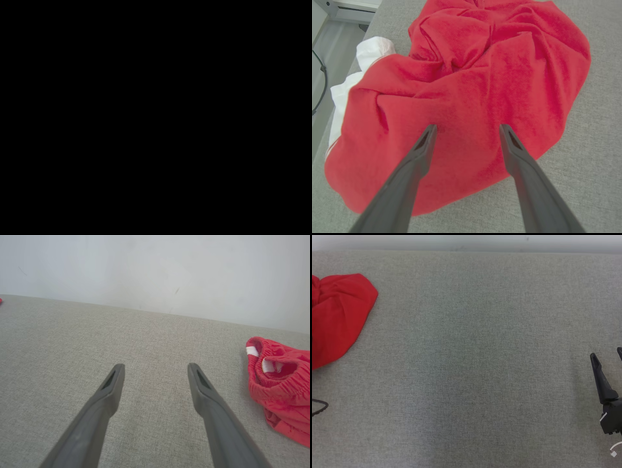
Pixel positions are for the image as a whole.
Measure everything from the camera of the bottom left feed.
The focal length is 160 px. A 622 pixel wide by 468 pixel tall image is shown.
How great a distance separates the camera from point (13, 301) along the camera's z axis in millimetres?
382

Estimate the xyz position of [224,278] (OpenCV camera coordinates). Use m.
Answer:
(0.179, -0.189, 0.398)

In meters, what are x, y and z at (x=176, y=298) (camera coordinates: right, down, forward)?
(0.065, -0.156, 0.467)

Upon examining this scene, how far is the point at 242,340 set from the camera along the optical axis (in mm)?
269

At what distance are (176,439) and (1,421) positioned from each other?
0.583 ft

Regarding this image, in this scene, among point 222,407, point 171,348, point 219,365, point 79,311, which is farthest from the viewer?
point 79,311

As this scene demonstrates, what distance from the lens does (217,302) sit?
44.0 centimetres

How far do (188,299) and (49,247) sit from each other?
44.7cm

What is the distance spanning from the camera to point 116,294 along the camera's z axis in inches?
20.08

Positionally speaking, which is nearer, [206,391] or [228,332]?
[206,391]

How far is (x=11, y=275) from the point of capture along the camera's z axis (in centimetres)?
57.2

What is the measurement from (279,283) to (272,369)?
0.317 meters

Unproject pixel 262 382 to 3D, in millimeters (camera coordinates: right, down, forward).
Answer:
(114, 33, 163)

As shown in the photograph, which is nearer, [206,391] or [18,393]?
[206,391]

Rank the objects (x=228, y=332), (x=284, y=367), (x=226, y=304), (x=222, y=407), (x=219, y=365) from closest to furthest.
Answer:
(x=222, y=407) → (x=284, y=367) → (x=219, y=365) → (x=228, y=332) → (x=226, y=304)

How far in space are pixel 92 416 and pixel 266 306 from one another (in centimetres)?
49.6

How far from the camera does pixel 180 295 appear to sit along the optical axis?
457 millimetres

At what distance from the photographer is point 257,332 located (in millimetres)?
296

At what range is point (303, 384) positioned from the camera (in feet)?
0.391

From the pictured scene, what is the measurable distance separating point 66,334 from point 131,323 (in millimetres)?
111

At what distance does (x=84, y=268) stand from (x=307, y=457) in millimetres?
610

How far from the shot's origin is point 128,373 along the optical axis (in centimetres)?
20.3
